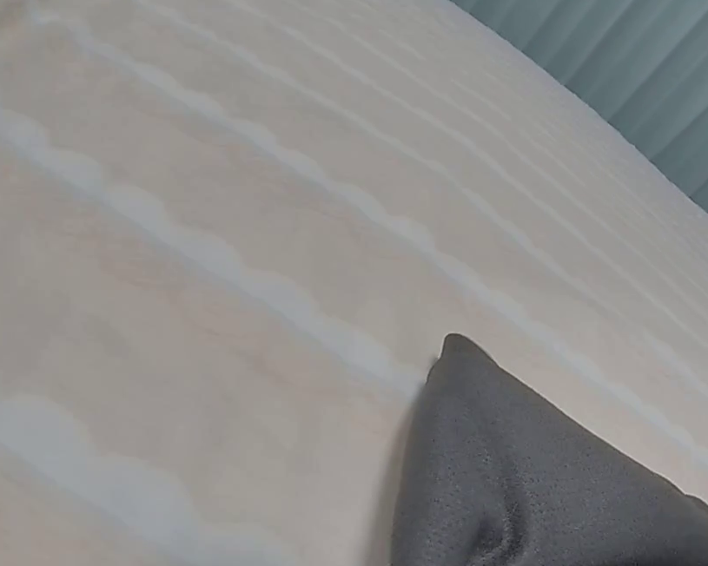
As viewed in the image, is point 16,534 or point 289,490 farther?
point 289,490

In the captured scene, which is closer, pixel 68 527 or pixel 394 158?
pixel 68 527

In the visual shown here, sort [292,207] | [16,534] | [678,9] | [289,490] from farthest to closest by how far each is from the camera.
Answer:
[678,9], [292,207], [289,490], [16,534]

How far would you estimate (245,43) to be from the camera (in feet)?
0.901

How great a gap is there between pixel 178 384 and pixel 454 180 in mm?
210

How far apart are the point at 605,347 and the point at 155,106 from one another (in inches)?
10.10

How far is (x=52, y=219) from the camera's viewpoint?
130 millimetres

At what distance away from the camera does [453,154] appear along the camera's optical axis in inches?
11.76

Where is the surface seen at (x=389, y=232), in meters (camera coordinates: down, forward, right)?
(-0.023, 0.202, 0.015)

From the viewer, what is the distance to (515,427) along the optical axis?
131mm

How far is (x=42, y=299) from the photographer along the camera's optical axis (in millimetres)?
111

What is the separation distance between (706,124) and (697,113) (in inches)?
2.18

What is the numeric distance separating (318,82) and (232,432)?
235 millimetres

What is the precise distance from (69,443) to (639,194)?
0.754 m

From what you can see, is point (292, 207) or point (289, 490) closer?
point (289, 490)

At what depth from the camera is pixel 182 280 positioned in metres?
0.137

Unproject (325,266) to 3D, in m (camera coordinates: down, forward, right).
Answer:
(-0.006, 0.169, -0.011)

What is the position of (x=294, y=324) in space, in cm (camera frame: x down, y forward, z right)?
(1.3, 14.4, -1.9)

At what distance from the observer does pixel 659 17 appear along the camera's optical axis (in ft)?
3.771

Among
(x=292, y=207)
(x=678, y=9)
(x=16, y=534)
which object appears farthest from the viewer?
(x=678, y=9)

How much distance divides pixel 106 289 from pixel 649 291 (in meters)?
0.383

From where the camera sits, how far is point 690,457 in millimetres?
200

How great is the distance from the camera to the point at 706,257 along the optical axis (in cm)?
63.2
